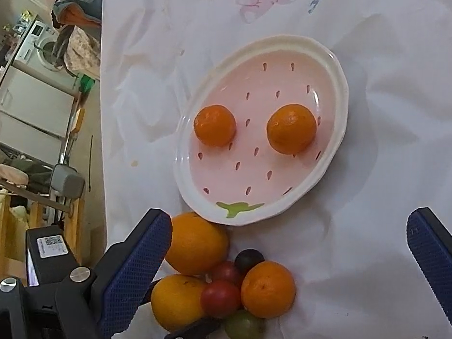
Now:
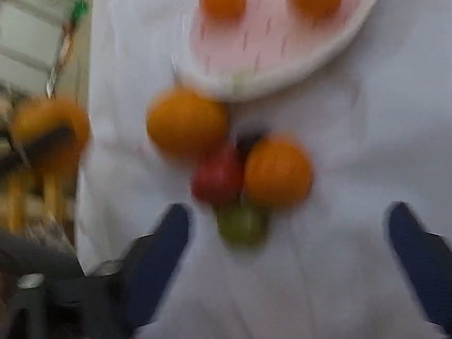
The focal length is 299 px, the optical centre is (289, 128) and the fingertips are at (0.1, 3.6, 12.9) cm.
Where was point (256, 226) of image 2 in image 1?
[254, 328]
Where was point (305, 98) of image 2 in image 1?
[289, 225]
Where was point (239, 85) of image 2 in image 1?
[234, 213]
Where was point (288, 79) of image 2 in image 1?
[273, 210]
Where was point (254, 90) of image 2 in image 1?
[246, 218]
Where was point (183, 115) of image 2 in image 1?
[189, 235]
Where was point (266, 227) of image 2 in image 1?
[263, 329]
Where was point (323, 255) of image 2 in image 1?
out of view
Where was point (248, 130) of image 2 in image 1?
[243, 250]
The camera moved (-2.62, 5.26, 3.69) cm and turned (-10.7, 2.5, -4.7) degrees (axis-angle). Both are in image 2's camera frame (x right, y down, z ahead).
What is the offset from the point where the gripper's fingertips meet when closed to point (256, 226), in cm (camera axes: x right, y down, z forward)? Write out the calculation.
Match in image 1: (254, 328)
Lens distortion: too large to triangulate
Estimated depth: about 17.3 cm
Right of the camera: about -2.0 cm
Down from the camera: about 5.9 cm
Offset = (right, down, depth) - fingertips = (-2.0, 5.9, 17.3) - (0.1, 3.6, 12.9) = (-2.1, 2.3, 4.4) cm
If I closed now, would that point be between the fingertips? no
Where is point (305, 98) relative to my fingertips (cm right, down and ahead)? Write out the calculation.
Match in image 1: (289, 225)
Lens distortion: small
Without the rotation = (289, 225) rotated by (10.7, -2.5, 4.7) degrees = (271, 165)
Parallax in y = 165 - 98 = 67 px
Pixels from centre = 165 - 128 = 37 px
Depth = (focal length * move down - pixels from centre * move ahead) / parallax = (299 * 5.26 - 37 * 3.69) / 67 = (1572.74 - 136.53) / 67 = 1436.21 / 67 = 21.4 cm
Right of the camera = (x - centre x) * depth / focal length = (305 - 289) * 21.4 / 299 = 1.1 cm
Down from the camera = (y - centre y) * depth / focal length = (98 - 128) * 21.4 / 299 = -2.1 cm
Offset = (right, down, depth) - fingertips = (1.1, -2.1, 21.4) - (0.1, 3.6, 12.9) = (1.0, -5.7, 8.5) cm
If I closed now, would that point be between the fingertips? no
